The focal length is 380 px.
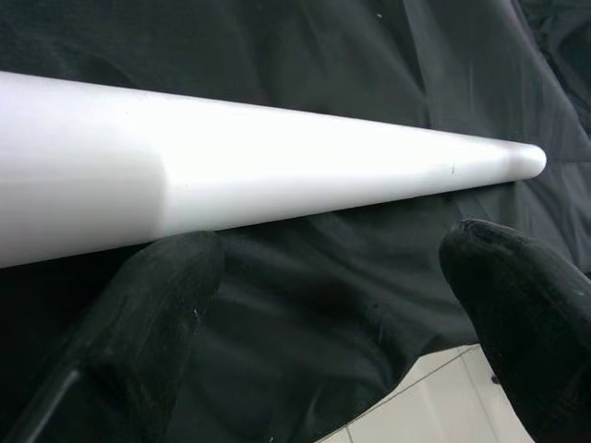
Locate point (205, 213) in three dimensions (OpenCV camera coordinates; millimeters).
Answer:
(-24, -1, 94)

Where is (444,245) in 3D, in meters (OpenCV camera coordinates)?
(0.037, 0.007, 0.098)

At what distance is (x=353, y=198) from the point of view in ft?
0.429

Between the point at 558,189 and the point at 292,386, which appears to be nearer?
the point at 292,386

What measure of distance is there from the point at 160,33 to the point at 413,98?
0.122 metres

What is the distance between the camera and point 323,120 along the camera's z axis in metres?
0.120

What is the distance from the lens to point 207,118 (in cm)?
9.6

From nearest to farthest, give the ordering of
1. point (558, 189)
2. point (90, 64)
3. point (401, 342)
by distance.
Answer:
point (90, 64), point (401, 342), point (558, 189)

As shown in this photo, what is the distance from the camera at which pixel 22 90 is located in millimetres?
74

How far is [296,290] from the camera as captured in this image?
12.4 cm

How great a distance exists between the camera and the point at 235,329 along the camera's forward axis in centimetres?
11.2

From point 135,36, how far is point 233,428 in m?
0.113

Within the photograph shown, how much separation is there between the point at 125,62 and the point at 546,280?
0.368 ft

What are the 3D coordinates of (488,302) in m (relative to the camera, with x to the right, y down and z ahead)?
(0.037, 0.017, 0.075)

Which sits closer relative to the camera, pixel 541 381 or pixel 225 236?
pixel 541 381

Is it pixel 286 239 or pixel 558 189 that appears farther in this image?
pixel 558 189

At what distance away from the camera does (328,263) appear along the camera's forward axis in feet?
0.431

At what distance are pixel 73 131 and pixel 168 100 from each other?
0.084 feet

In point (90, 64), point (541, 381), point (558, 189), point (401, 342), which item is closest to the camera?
point (541, 381)

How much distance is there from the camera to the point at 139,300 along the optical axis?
64 millimetres

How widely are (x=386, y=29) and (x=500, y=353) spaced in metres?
0.166

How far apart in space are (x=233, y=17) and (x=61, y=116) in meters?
0.075

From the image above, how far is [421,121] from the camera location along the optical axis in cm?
18.5
